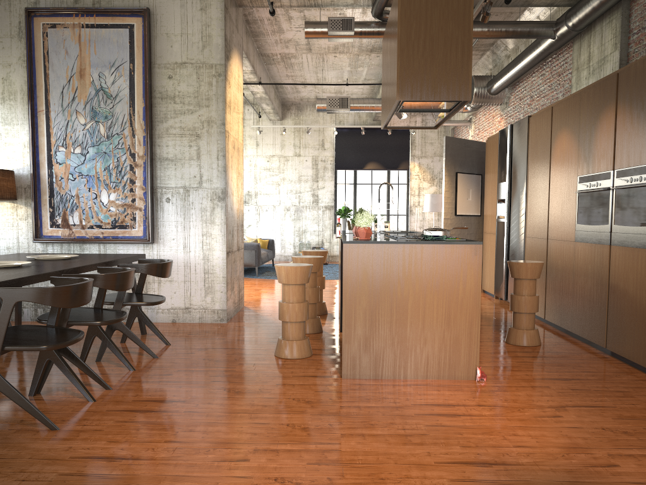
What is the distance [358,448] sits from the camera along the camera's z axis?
3569 millimetres

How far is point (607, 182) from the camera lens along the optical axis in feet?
19.8

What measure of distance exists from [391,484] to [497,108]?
11.9 m

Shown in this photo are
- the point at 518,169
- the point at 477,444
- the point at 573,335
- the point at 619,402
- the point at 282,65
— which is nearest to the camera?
the point at 477,444

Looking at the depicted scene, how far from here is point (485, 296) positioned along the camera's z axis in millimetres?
10573

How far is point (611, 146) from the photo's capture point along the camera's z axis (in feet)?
19.5

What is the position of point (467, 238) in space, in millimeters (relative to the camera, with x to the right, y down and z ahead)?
(3079, -473, 11944)

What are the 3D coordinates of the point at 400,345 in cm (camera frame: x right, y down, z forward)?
(71, 77, 508)

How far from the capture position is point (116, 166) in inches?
298

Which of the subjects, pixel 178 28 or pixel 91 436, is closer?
pixel 91 436

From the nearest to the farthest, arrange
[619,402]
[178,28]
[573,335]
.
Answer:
[619,402], [573,335], [178,28]

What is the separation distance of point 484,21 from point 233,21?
12.3ft

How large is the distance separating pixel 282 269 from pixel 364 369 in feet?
4.49

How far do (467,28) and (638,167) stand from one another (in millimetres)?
2179

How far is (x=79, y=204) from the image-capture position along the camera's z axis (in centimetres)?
762

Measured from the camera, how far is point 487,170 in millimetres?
10802

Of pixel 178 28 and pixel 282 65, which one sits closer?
pixel 178 28

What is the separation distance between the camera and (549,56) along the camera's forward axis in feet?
32.7

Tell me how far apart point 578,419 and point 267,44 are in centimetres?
1060

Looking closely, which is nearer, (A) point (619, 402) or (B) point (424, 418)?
(B) point (424, 418)

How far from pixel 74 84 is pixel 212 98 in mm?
1863

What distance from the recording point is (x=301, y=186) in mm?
18699

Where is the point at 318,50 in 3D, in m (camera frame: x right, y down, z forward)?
(-0.11, -4.78, 12.77)
